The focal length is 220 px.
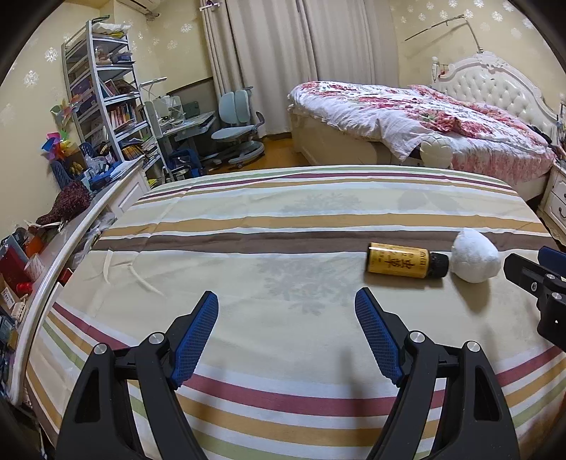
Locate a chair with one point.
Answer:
(234, 131)

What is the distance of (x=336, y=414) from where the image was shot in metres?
0.092

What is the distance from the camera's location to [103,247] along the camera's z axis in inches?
10.40

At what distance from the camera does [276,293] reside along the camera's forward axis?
0.168 metres

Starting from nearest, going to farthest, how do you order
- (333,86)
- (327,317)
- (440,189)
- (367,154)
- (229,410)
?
(229,410) < (327,317) < (440,189) < (367,154) < (333,86)

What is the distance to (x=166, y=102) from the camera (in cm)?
156.9

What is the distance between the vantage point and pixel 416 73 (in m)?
1.962

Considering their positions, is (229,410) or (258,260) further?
(258,260)

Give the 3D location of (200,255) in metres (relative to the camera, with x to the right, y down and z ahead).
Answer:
(-0.089, 0.018, 0.214)

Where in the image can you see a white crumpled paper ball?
[476, 260]

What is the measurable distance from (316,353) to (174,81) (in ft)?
9.821

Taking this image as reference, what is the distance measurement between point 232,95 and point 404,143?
2.078 meters

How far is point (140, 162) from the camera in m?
0.950

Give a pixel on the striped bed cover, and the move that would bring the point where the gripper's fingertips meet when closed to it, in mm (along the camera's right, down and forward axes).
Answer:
[283, 226], offset (-2, -46, 98)

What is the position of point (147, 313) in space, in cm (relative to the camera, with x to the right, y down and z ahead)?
(-12.9, 7.1, 16.3)

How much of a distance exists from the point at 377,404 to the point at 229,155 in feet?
8.031

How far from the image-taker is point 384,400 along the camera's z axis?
9.1 centimetres

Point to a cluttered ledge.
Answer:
(53, 248)

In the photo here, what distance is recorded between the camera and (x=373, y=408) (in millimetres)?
89

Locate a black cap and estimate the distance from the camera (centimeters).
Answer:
(438, 266), 13.7 centimeters

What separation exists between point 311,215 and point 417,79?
11.035ft

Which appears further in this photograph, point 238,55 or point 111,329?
point 238,55
